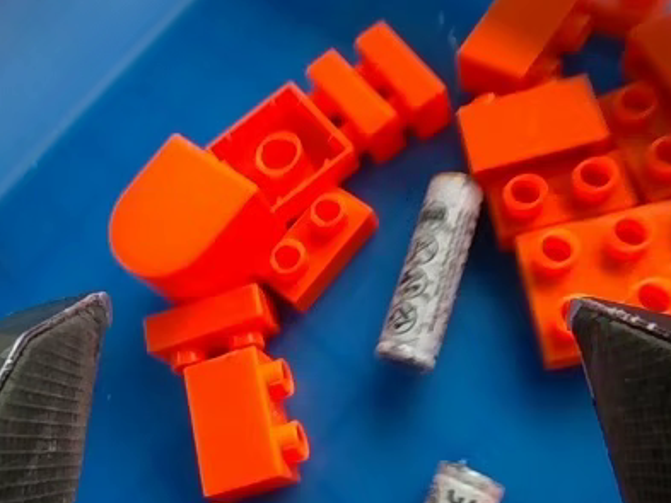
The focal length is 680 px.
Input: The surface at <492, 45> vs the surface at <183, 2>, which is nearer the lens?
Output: The surface at <492, 45>
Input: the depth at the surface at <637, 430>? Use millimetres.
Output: 85 mm
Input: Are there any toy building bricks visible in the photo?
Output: Yes, there are several toy building bricks in view.
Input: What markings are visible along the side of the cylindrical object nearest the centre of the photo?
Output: It bears a row of small, dark circular symbols along its side.
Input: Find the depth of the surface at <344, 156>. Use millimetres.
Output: 173 mm
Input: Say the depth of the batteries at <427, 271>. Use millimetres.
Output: 155 mm
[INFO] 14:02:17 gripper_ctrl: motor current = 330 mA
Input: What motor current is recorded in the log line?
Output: The recorded motor current is 330 mA.
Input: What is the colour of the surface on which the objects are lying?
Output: The surface is blue.
